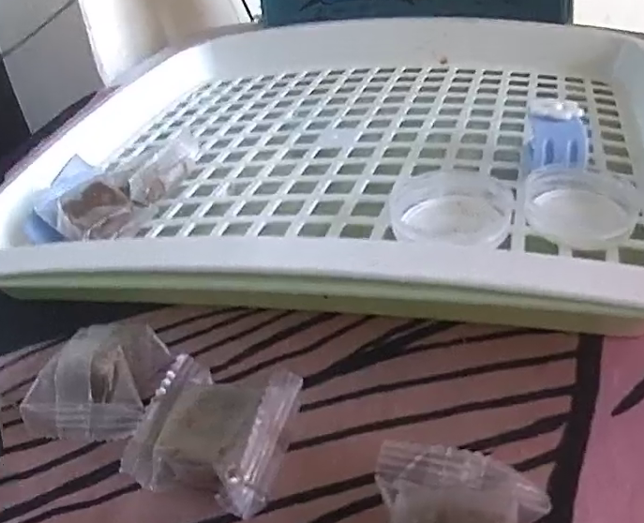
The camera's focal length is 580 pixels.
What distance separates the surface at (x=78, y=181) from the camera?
23.2 centimetres.
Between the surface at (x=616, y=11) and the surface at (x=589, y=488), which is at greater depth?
The surface at (x=616, y=11).
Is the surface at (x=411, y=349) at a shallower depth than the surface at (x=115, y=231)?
Yes.
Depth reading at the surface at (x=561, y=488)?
12.1 centimetres.
